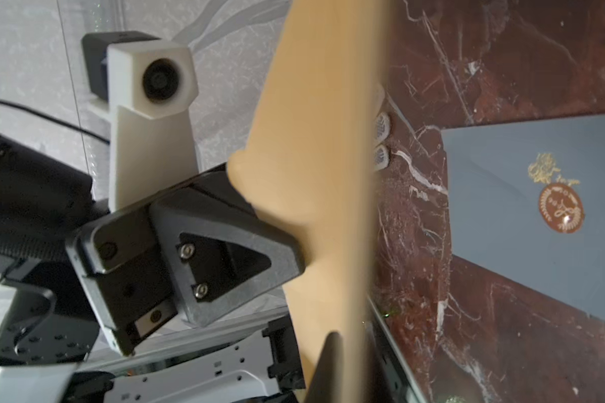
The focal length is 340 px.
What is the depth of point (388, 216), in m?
0.445
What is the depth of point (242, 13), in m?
0.594
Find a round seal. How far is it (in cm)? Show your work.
Position in the image: (561, 206)
Endpoints: (561, 183), (561, 232)
Size in the image = 232 - 183 = 49 px
Real size ≈ 2.9 cm
Depth = focal length · real size / size in the image = 340 · 2.9 / 49 = 20.1 cm
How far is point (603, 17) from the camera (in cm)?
18.5
